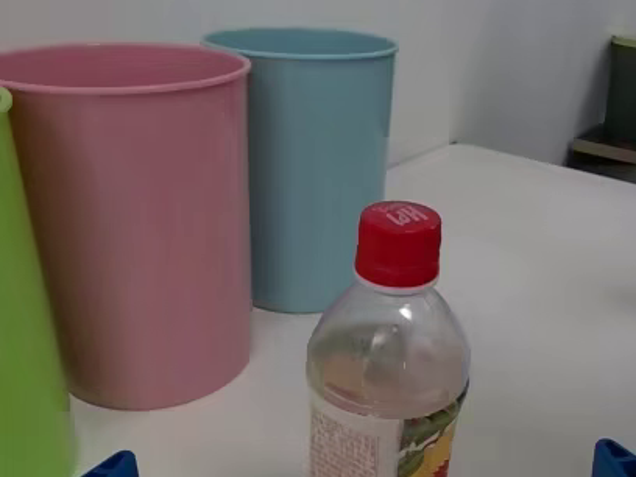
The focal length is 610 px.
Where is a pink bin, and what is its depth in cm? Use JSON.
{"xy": [136, 190], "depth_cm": 35.3}
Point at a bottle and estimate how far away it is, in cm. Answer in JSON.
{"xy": [388, 378], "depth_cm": 22.6}
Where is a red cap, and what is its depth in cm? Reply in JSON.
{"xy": [390, 243], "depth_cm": 21.3}
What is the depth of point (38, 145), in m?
0.336
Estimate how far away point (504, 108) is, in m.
1.163
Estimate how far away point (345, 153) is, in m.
0.492
